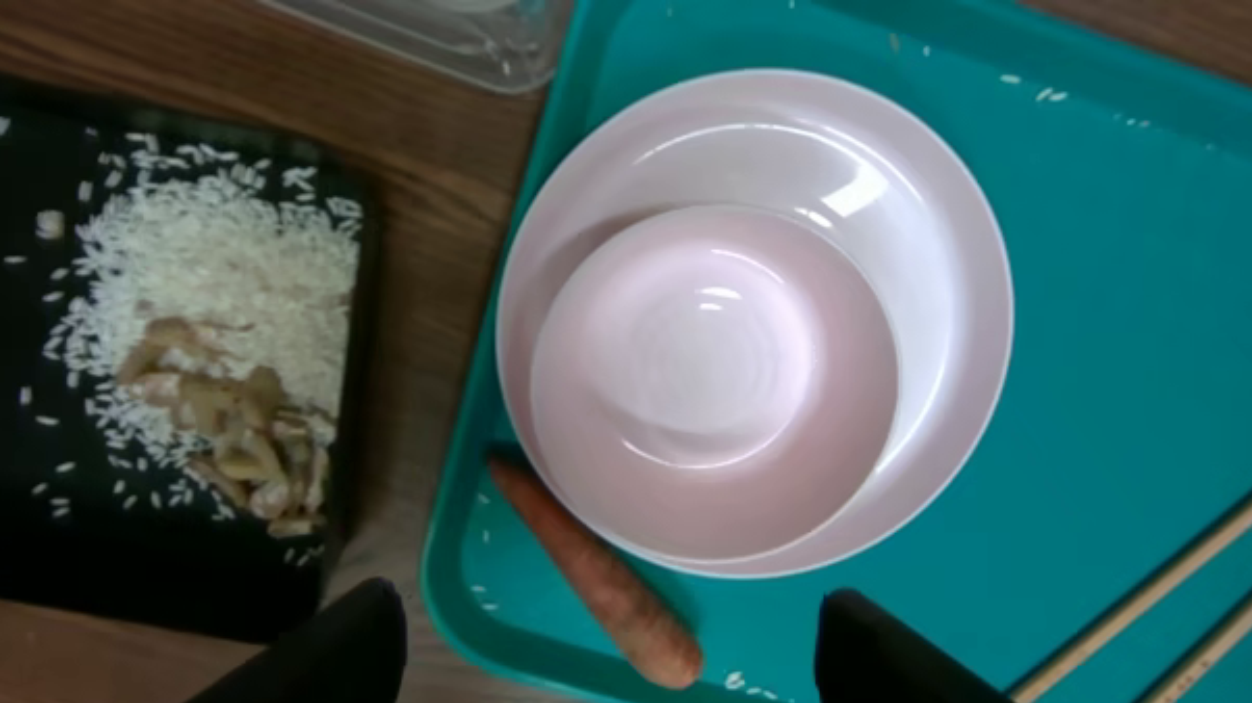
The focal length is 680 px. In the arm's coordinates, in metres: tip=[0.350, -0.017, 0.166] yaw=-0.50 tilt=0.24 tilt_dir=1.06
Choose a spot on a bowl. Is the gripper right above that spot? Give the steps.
Bowl: pixel (716, 392)
Where the gripper would land: (610, 368)
Gap right in the picture ~ 0.041 m
Gap up in the picture ~ -0.010 m
Picture right, in the arm's axes = (cos(yaw), sin(yaw)) = (cos(-0.50), sin(-0.50)) = (0.878, -0.479)
Picture up, in the arm's axes = (-sin(yaw), cos(yaw)) = (0.479, 0.878)
Move = gap right * picture right + gap up * picture up = 0.041 * (0.878, -0.479) + (-0.010) * (0.479, 0.878) = (0.031, -0.028) m
Goal = tip + move = (0.350, -0.017) + (0.031, -0.028) = (0.381, -0.045) m
Length of the move = sqrt(0.031**2 + (-0.028)**2) = 0.042 m
Lined up (within 0.02 m)? 0.042 >= 0.02, so no
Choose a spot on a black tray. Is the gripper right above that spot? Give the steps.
Black tray: pixel (179, 570)
Where the gripper would land: (610, 368)
Gap right in the picture ~ -0.182 m
Gap up in the picture ~ -0.092 m
Picture right, in the arm's axes = (cos(yaw), sin(yaw)) = (cos(-0.50), sin(-0.50)) = (0.878, -0.479)
Picture up, in the arm's axes = (-sin(yaw), cos(yaw)) = (0.479, 0.878)
Move = gap right * picture right + gap up * picture up = -0.182 * (0.878, -0.479) + (-0.092) * (0.479, 0.878) = (-0.204, 0.006) m
Goal = tip + move = (0.350, -0.017) + (-0.204, 0.006) = (0.146, -0.011) m
Length of the move = sqrt((-0.204)**2 + 0.006**2) = 0.204 m
Lined up (within 0.02 m)? 0.204 >= 0.02, so no
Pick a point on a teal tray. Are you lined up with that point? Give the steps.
Teal tray: pixel (1126, 167)
Where the gripper would land: (610, 368)
Gap right in the picture ~ 0.192 m
Gap up in the picture ~ 0.079 m
Picture right, in the arm's axes = (cos(yaw), sin(yaw)) = (cos(-0.50), sin(-0.50)) = (0.878, -0.479)
Picture up, in the arm's axes = (-sin(yaw), cos(yaw)) = (0.479, 0.878)
Move = gap right * picture right + gap up * picture up = 0.192 * (0.878, -0.479) + 0.079 * (0.479, 0.878) = (0.206, -0.023) m
Goal = tip + move = (0.350, -0.017) + (0.206, -0.023) = (0.556, -0.040) m
Length of the move = sqrt(0.206**2 + (-0.023)**2) = 0.207 m
Lined up (within 0.02 m)? 0.207 >= 0.02, so no
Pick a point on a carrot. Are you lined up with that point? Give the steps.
Carrot: pixel (660, 647)
Where the gripper would land: (610, 368)
Gap right in the picture ~ 0.020 m
Gap up in the picture ~ -0.110 m
Picture right, in the arm's axes = (cos(yaw), sin(yaw)) = (cos(-0.50), sin(-0.50)) = (0.878, -0.479)
Picture up, in the arm's axes = (-sin(yaw), cos(yaw)) = (0.479, 0.878)
Move = gap right * picture right + gap up * picture up = 0.020 * (0.878, -0.479) + (-0.110) * (0.479, 0.878) = (-0.035, -0.106) m
Goal = tip + move = (0.350, -0.017) + (-0.035, -0.106) = (0.315, -0.123) m
Length of the move = sqrt((-0.035)**2 + (-0.106)**2) = 0.112 m
Lined up (within 0.02 m)? 0.112 >= 0.02, so no
